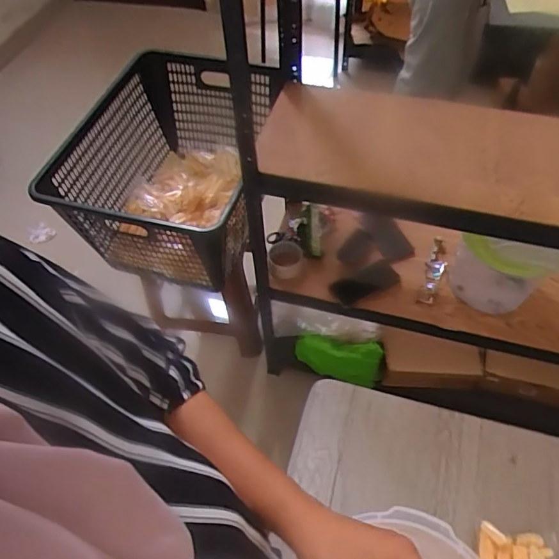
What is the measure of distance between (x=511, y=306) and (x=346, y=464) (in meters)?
0.66

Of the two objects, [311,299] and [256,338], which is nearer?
[311,299]

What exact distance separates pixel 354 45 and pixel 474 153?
1828mm

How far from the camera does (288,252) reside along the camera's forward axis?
1225mm

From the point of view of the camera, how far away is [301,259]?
120.4 centimetres

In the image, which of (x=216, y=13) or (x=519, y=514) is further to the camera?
(x=216, y=13)

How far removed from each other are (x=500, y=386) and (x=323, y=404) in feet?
2.74

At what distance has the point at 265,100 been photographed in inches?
50.94

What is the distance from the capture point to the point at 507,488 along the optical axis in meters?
0.65

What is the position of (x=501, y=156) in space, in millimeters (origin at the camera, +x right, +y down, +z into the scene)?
(405, -224, 899)

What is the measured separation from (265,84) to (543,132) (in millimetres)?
662

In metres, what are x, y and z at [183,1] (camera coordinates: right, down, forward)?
(-0.489, -1.411, 2.507)

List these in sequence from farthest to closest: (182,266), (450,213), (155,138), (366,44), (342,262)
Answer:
(366,44)
(155,138)
(342,262)
(182,266)
(450,213)

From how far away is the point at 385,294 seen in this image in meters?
1.18

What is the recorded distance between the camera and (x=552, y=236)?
821 mm

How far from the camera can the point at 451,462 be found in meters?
0.68

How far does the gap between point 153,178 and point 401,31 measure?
5.451 ft

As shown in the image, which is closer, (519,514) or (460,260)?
(519,514)

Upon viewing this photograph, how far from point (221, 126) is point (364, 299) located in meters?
0.62

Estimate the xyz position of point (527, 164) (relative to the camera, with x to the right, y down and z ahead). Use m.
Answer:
(0.441, -0.204, 0.879)

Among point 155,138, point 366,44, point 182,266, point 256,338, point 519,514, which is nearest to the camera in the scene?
point 519,514

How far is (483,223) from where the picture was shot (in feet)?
2.76

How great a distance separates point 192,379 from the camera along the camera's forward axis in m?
0.47
